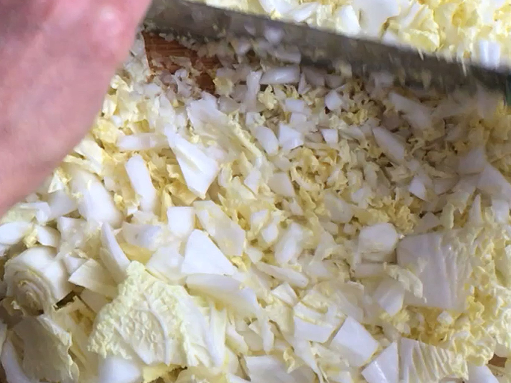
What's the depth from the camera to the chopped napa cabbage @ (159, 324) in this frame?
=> 49.9 centimetres
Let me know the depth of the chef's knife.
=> 51.5 centimetres
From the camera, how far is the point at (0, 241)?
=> 51.2 centimetres
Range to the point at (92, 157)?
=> 51.8 centimetres
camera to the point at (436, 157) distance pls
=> 53.1 centimetres
